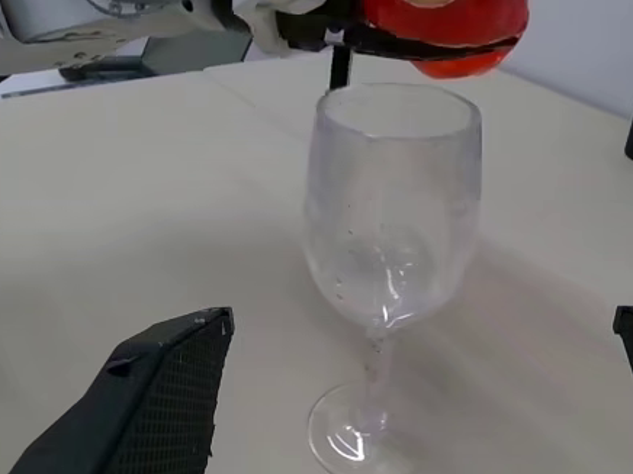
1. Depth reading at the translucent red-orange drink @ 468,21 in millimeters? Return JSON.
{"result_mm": 244}
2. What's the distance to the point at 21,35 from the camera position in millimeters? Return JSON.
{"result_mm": 286}
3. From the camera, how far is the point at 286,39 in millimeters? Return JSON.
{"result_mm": 275}
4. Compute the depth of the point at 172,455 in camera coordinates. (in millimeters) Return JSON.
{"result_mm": 76}
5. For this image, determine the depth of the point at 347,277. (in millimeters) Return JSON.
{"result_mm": 214}
